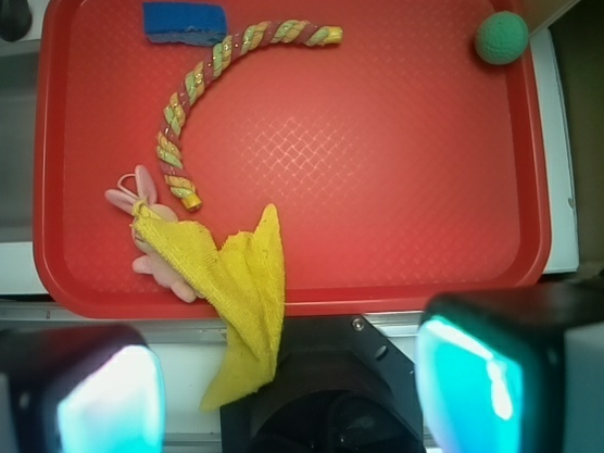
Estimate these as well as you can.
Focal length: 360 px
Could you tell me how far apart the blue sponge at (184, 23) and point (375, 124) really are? 17.4 cm
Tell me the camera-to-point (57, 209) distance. 27.6 cm
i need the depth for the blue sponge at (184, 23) 27.5 cm
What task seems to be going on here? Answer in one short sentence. A gripper seems to be picking up or placing small items, such as a yellow cloth, on a red tray.
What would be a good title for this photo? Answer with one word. Assortment
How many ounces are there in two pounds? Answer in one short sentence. There are 32 ounces in two pounds.
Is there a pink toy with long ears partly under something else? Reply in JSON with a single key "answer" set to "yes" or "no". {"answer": "yes"}
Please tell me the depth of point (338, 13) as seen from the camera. 29.3 cm
